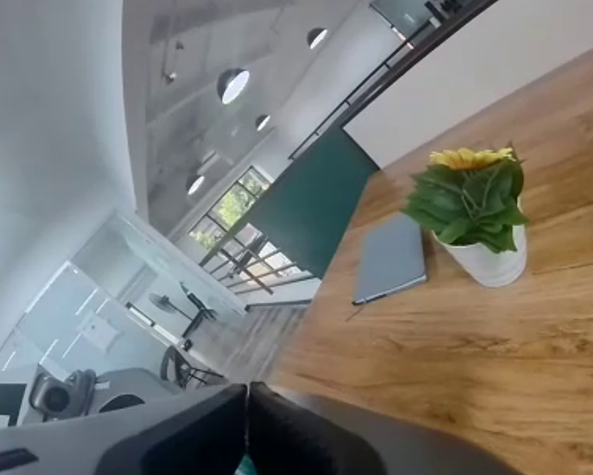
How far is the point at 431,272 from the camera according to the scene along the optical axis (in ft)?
1.244

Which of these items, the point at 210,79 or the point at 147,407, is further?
the point at 210,79

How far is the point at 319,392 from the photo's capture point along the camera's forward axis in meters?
0.361

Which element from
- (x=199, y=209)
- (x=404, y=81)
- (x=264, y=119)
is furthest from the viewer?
(x=264, y=119)

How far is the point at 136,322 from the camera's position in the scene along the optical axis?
7.862ft

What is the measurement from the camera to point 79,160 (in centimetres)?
221.0

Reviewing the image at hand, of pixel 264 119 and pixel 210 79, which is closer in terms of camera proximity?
pixel 210 79

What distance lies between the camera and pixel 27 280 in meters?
1.656

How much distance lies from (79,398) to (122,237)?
3.810 m

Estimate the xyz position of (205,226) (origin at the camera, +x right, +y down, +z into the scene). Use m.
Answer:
(-1.849, -0.253, 4.667)

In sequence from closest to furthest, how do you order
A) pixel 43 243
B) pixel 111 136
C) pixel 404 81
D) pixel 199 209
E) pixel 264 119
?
1. pixel 404 81
2. pixel 111 136
3. pixel 43 243
4. pixel 199 209
5. pixel 264 119

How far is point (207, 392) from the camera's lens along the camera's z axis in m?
0.085

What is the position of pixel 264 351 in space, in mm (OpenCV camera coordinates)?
(-285, 1086, 2107)

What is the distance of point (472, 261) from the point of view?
25.5 centimetres

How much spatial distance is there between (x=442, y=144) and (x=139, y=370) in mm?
803

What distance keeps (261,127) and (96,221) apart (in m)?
4.247

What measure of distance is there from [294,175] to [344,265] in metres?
0.572

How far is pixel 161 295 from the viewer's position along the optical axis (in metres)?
3.456

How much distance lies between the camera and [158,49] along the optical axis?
2.141 metres

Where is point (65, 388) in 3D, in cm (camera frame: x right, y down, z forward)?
(-15.1, 10.0, 9.3)

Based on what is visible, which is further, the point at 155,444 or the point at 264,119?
the point at 264,119

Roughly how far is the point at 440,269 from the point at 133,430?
1.403 ft

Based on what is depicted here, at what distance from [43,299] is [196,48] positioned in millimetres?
3867
